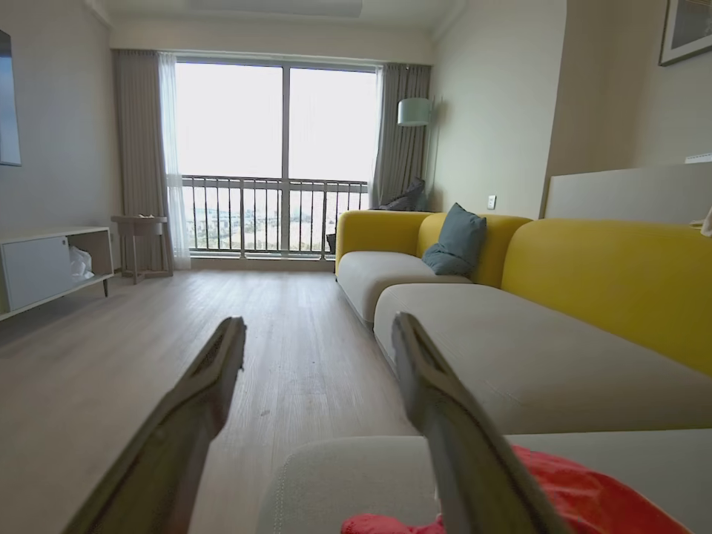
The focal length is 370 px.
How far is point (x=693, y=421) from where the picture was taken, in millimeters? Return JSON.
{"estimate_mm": 739}
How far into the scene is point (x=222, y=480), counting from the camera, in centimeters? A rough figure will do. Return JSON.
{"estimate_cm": 90}
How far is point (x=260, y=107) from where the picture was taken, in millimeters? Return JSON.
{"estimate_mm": 3753}
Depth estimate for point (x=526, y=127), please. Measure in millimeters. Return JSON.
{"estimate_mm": 2267}
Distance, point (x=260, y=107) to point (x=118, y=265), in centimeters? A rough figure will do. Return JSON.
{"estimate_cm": 211}
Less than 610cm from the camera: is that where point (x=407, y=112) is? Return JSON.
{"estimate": true}
